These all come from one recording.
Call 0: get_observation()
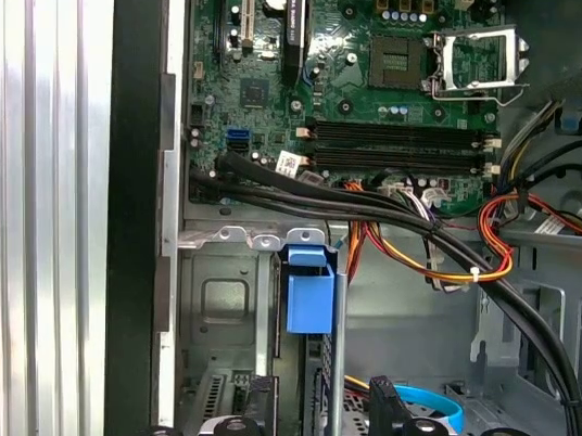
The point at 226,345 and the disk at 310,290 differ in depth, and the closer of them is the disk at 310,290.
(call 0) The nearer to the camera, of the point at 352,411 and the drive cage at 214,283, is the point at 352,411.
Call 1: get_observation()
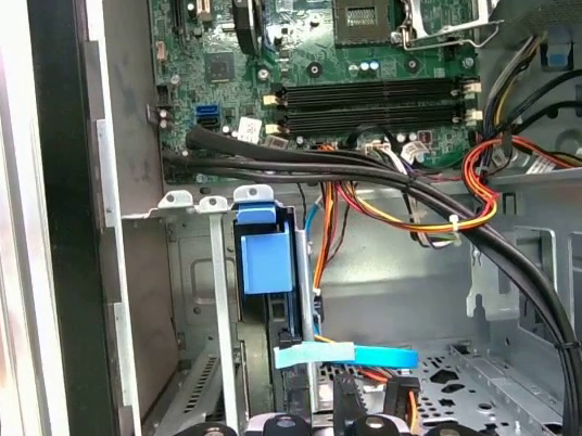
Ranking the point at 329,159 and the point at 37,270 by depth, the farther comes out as the point at 37,270.
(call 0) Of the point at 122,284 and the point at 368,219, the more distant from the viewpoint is the point at 368,219.
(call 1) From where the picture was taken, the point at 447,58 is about 32.7 centimetres away.
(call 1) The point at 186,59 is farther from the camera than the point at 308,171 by 6.4 centimetres.
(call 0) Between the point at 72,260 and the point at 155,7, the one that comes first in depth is the point at 155,7.
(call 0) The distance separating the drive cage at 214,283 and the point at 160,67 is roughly 20.5 centimetres.
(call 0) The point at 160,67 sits 17.3 centimetres from the camera.
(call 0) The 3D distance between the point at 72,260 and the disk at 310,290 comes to 23.1 centimetres.
